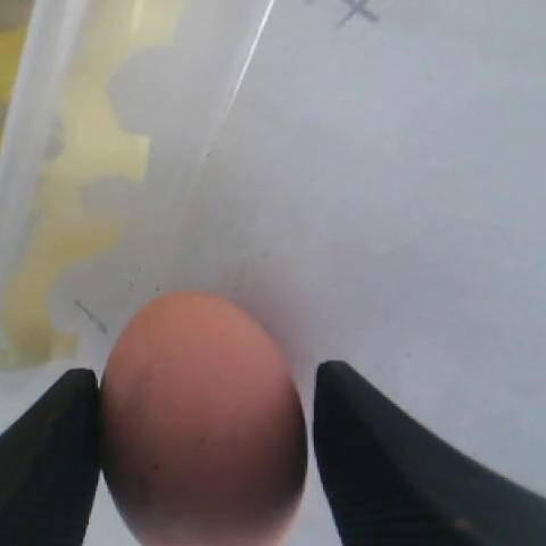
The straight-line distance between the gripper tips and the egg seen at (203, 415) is 21 mm.
